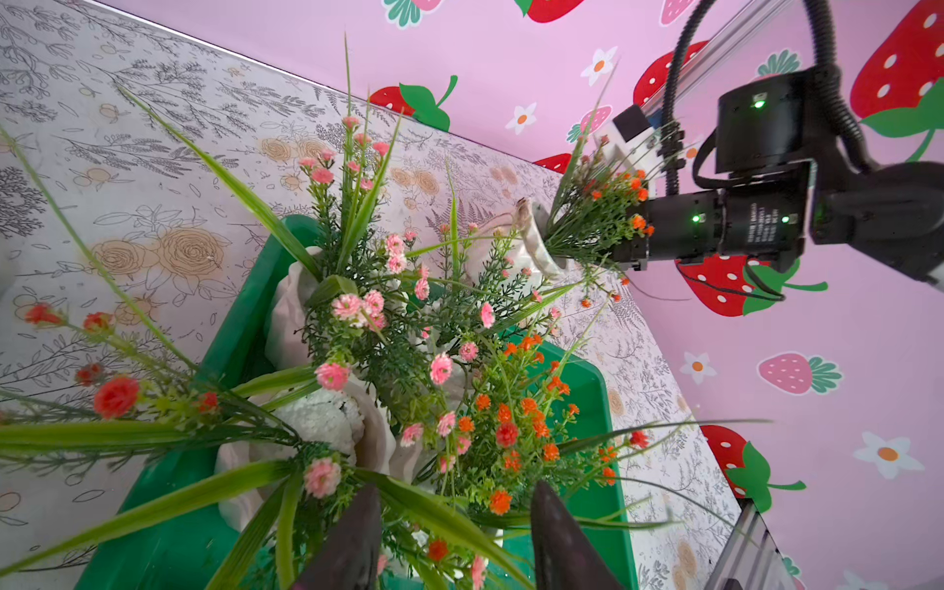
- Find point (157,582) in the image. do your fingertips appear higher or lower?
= higher
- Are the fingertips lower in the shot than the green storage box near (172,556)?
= no
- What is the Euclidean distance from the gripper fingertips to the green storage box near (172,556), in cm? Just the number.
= 19.9
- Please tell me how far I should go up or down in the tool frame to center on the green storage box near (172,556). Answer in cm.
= 11.1 down
